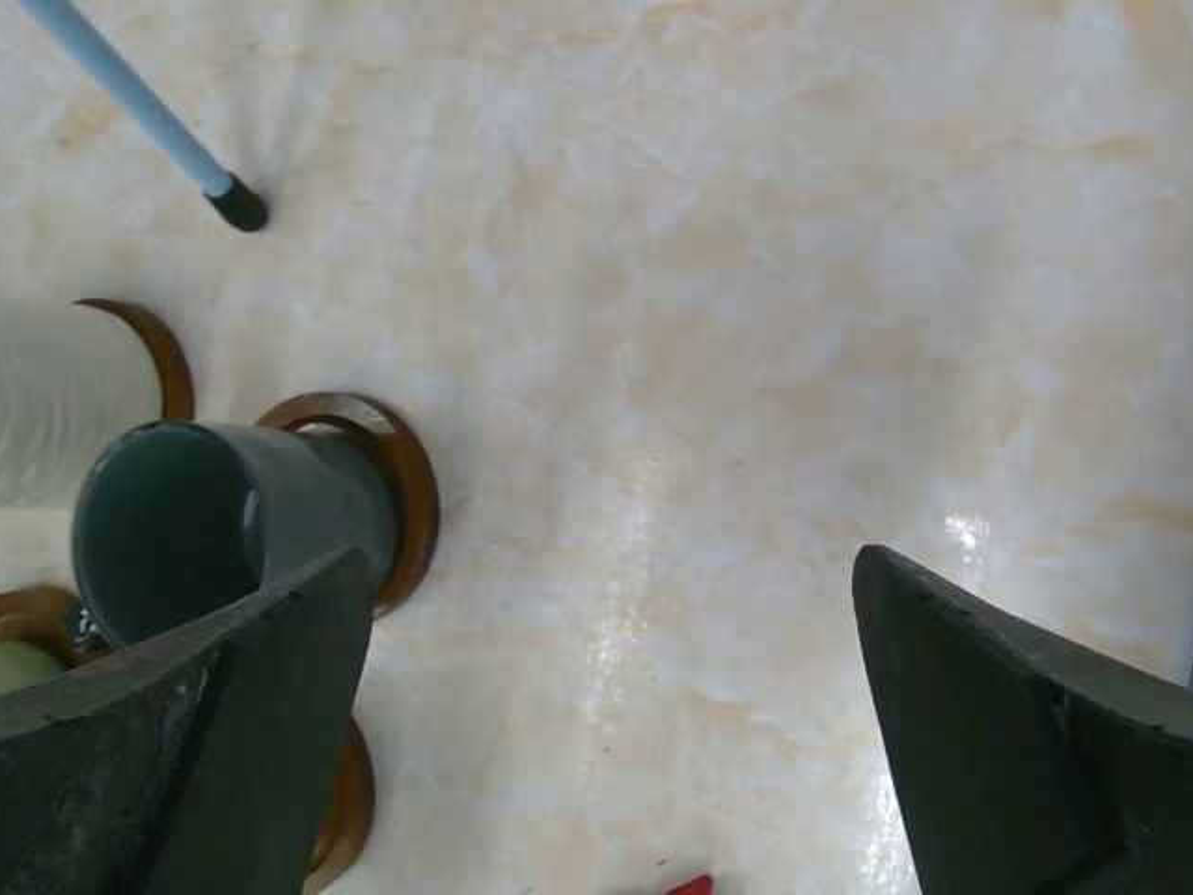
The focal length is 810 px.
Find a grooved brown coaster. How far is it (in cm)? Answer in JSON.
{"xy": [25, 614], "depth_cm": 41.4}
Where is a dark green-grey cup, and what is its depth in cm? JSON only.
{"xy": [217, 504], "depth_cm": 34.7}
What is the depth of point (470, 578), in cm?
35.8
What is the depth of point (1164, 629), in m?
0.28
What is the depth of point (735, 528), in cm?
32.5
